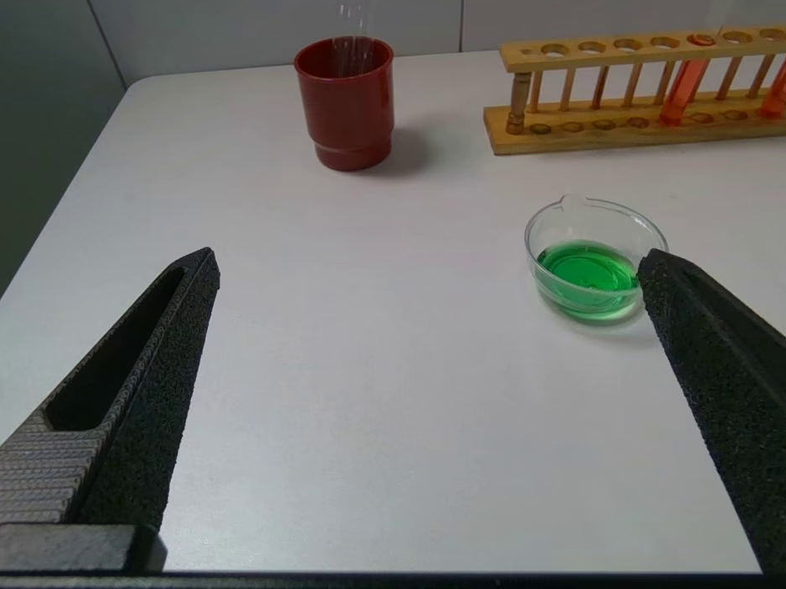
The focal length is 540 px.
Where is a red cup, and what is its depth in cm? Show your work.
Position in the image: (346, 102)
Opposite edges: (303, 105), (392, 104)
Size in the image = √((392 - 303)² + (105 - 104)²) = 89 px
Actual size ≈ 7.3 cm
Distance from the camera = focal length · actual size / size in the image = 540 · 7.3 / 89 = 44.3 cm
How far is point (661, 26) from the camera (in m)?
0.628
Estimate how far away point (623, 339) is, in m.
0.343
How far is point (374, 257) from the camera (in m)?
0.406
